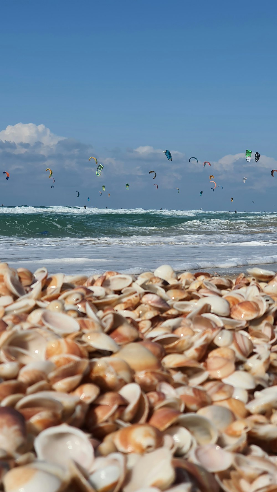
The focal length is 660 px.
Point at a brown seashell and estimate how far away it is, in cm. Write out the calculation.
Pixel: (138, 439)
Endpoints: (113, 440), (162, 437)
Apparent size = √((162 - 113)² + (440 - 437)²) = 49 px
Actual size ≈ 2.4 cm
Depth = focal length × actual size / apparent size = 660 × 2.4 / 49 = 32.3 cm
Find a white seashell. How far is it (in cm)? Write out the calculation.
Pixel: (64, 446)
Endpoints: (34, 439), (93, 453)
Apparent size = √((93 - 34)² + (453 - 439)²) = 61 px
Actual size ≈ 2.9 cm
Depth = focal length × actual size / apparent size = 660 × 2.9 / 61 = 31.4 cm
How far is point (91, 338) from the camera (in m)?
0.391
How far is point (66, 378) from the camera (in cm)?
34.7
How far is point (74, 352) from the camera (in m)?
0.367
